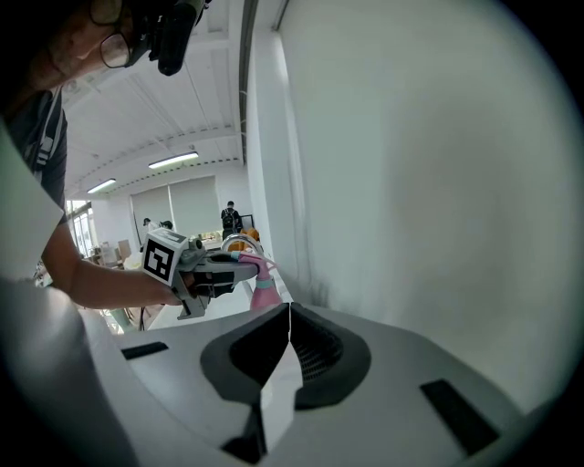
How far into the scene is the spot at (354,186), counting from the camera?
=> about 34.1 centimetres
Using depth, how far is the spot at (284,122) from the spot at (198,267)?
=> about 74.0 centimetres
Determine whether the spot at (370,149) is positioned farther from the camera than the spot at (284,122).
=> no
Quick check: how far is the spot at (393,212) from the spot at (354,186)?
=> about 13.3 centimetres
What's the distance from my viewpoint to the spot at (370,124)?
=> about 23.4 centimetres
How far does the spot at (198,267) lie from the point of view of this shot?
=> about 17.5 centimetres
